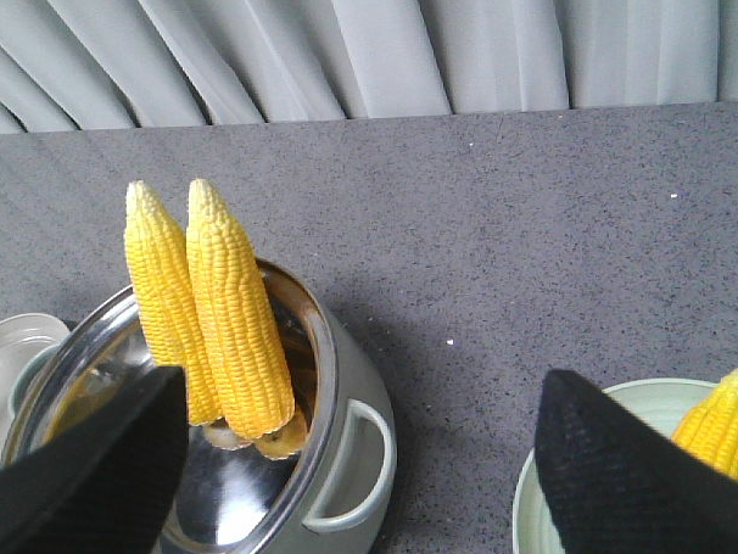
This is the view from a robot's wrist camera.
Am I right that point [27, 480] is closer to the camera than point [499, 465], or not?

Yep.

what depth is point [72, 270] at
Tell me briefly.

That's 27.8 inches.

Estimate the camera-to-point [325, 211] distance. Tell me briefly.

Roughly 24.4 inches.

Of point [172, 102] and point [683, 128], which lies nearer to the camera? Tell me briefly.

Point [683, 128], by the look of it.

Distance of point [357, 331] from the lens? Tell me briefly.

20.5 inches.

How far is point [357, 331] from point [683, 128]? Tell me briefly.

It's about 13.0 inches.

